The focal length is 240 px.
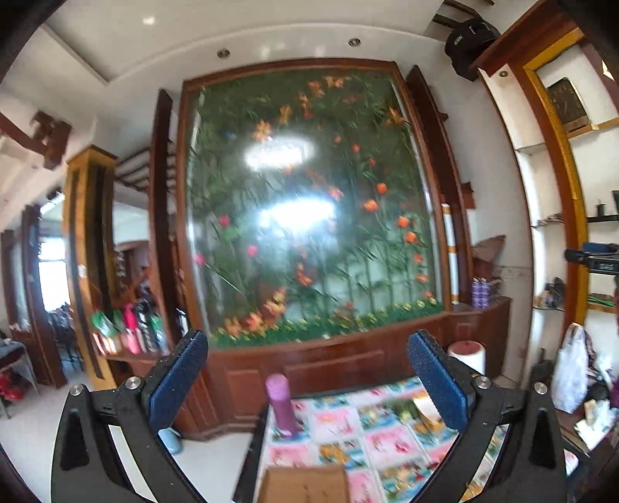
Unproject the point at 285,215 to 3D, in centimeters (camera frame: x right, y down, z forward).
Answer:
(-14.8, -29.1, 150.9)

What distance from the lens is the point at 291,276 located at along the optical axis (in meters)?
1.537

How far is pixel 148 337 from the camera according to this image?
146.6 centimetres

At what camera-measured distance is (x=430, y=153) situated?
1.559 meters

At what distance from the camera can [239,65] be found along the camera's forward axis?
4.660 ft

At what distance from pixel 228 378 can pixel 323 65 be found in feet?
8.279

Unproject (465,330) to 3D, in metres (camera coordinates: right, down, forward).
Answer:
(1.173, 0.521, 1.445)

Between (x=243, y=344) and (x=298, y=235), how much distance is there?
0.814 metres

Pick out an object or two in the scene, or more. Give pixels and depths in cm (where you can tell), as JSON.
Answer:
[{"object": "brown cardboard tray", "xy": [303, 483]}, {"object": "purple bottle", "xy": [281, 402], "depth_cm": 59.0}]

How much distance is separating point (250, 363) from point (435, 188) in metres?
1.820

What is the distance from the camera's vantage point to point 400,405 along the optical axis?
62.7 centimetres

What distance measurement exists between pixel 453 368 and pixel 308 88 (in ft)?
6.477

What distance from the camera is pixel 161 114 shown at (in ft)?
4.692

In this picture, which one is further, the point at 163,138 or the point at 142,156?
the point at 142,156

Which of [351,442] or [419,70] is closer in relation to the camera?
[351,442]

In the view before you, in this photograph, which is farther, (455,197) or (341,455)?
(455,197)

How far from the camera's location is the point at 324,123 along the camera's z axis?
1.513 m

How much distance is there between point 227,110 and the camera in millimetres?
1456
